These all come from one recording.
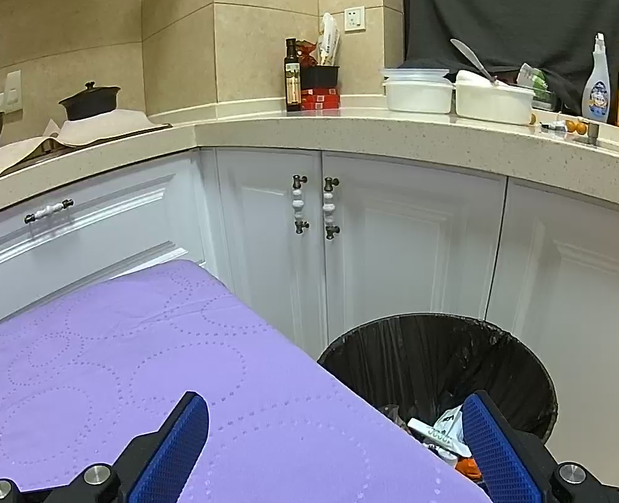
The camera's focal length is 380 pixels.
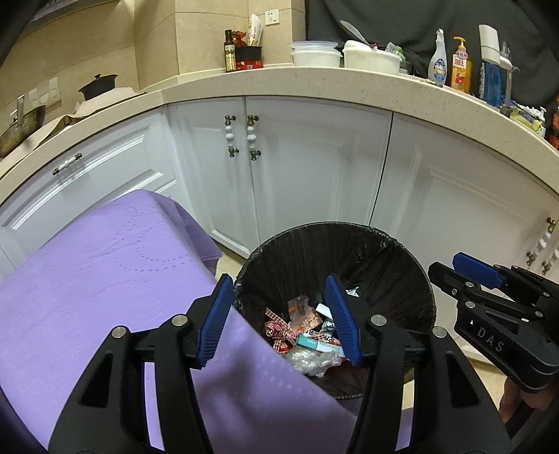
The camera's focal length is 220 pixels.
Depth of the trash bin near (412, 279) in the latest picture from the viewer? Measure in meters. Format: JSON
{"estimate_m": 0.28}

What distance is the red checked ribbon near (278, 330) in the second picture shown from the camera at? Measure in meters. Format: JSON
{"estimate_m": 0.33}

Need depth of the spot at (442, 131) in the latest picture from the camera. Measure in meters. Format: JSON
{"estimate_m": 0.26}

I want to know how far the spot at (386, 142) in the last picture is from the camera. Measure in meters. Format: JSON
{"estimate_m": 0.34}

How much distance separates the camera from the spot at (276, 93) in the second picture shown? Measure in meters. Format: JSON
{"estimate_m": 0.38}

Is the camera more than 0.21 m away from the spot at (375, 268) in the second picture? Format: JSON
{"estimate": true}

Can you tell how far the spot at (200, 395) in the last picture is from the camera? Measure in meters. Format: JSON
{"estimate_m": 0.11}

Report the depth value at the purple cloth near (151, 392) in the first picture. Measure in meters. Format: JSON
{"estimate_m": 0.28}

